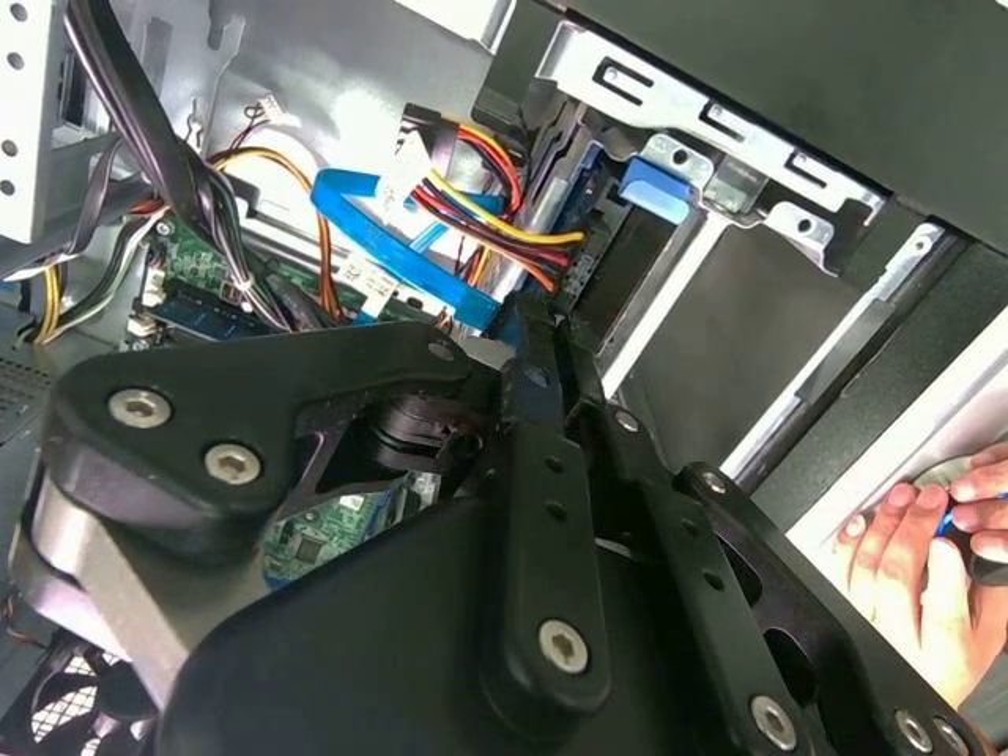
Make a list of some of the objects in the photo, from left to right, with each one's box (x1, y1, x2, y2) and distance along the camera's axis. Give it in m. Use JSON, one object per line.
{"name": "black cable bundle", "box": [60, 219, 145, 324], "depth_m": 0.313}
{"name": "black cable bundle", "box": [60, 135, 123, 258], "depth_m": 0.215}
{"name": "black cable bundle", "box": [65, 0, 293, 331], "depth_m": 0.217}
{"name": "green circuit board", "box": [164, 224, 430, 321], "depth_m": 0.310}
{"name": "green circuit board", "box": [265, 493, 391, 583], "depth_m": 0.406}
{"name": "blue plastic latch", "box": [619, 158, 690, 225], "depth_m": 0.144}

